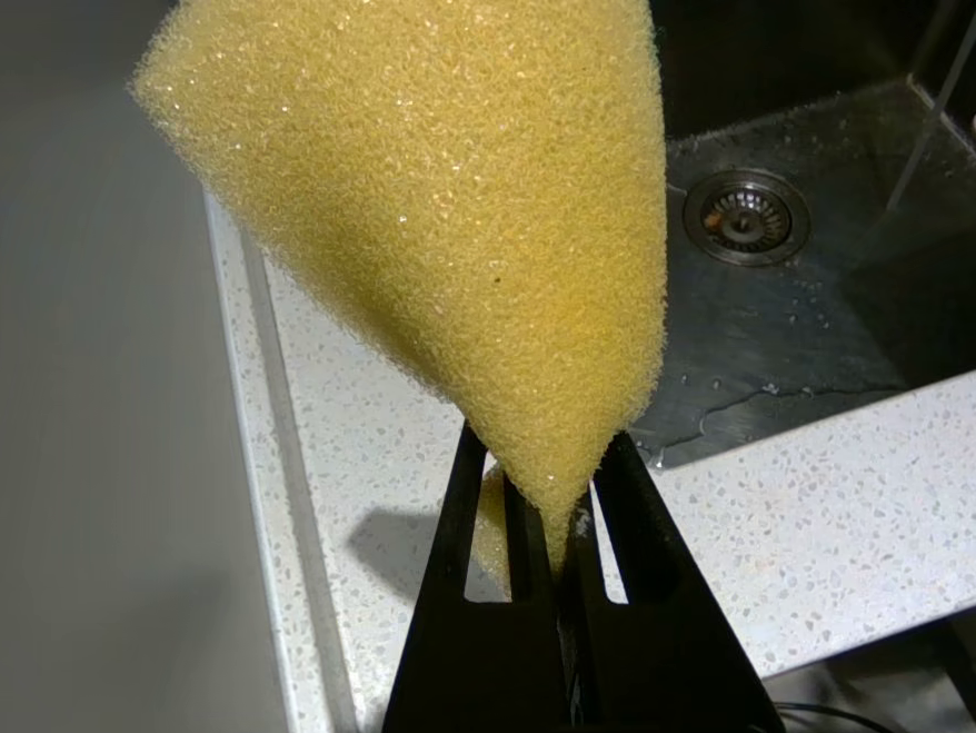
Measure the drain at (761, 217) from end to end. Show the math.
Actual span ~ 11.6 cm
Endpoints: (684, 217), (807, 217)
Span in the image = 807 - 684 = 123 px
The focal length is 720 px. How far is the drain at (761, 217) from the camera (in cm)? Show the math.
Depth = focal length * actual span / span in the image = 720 * 11.6 / 123 = 67.9 cm
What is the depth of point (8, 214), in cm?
30.4
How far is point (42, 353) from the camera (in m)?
0.296
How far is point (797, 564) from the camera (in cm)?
32.0
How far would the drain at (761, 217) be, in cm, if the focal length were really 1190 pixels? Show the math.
Depth = focal length * actual span / span in the image = 1190 * 11.6 / 123 = 112.2 cm
